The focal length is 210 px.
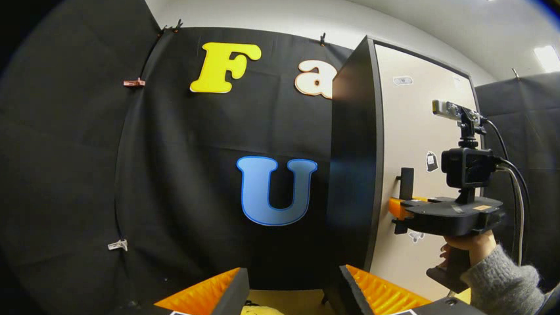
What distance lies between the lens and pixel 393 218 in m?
0.37

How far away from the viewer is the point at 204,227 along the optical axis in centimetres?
74.7

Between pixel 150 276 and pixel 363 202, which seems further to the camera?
pixel 150 276

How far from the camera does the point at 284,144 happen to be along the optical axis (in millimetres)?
855

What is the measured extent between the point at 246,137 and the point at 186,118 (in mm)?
267

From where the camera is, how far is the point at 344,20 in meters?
1.09

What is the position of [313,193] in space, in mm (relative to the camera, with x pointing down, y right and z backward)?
(169, 137, -848)

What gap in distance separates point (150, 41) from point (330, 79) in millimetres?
942

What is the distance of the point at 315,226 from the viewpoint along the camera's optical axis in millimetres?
830

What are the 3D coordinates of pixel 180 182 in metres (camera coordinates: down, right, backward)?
(0.105, -0.388, -0.748)

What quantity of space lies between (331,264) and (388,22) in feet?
6.05

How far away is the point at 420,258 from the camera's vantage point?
360 mm

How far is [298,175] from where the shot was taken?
0.85 metres

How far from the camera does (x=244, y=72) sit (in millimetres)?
860

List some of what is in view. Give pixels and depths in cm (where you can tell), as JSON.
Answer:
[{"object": "pale cabinet door", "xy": [421, 127], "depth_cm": 38.5}, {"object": "grey knitted sleeve", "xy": [507, 286]}, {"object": "dark handle", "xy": [406, 184], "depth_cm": 34.0}]

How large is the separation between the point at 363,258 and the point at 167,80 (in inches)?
39.58

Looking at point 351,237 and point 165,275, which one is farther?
point 165,275

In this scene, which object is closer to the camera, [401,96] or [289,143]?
[401,96]
